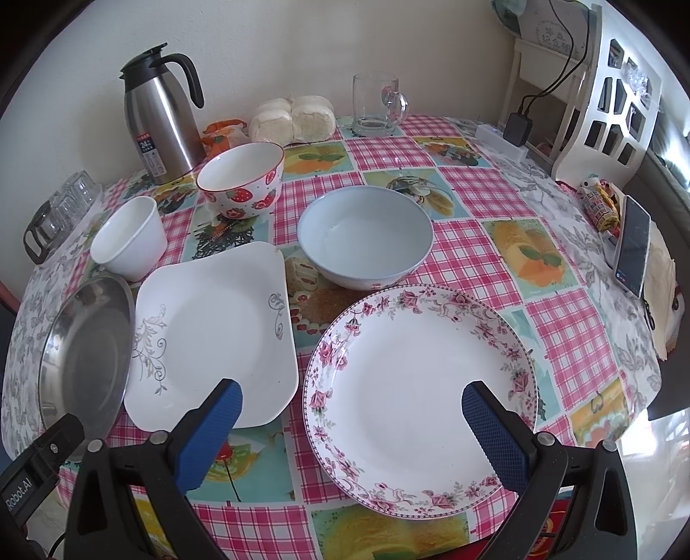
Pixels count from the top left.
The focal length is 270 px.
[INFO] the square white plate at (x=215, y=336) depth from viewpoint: 21.8cm
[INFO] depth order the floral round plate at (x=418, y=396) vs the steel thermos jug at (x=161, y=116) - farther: The steel thermos jug
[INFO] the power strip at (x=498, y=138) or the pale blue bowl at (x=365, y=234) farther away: The power strip
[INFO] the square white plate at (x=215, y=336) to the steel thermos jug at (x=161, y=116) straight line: 40.9cm
